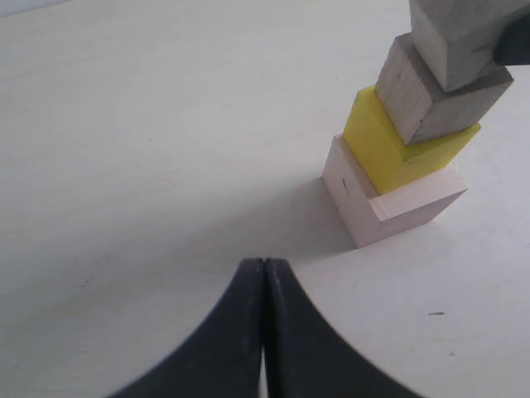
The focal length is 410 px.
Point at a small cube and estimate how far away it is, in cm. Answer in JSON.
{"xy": [424, 112], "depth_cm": 23.5}
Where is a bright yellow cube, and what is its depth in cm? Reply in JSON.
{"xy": [392, 165], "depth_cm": 27.8}
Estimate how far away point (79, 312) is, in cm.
35.3
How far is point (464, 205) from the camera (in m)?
0.40
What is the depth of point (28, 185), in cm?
40.6
